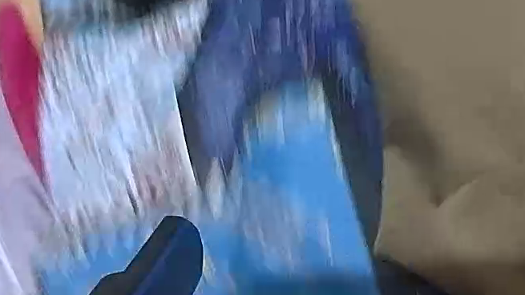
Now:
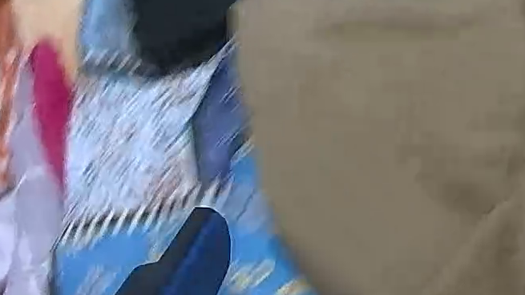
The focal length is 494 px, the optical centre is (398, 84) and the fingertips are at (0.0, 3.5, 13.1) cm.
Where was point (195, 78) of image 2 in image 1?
[181, 19]
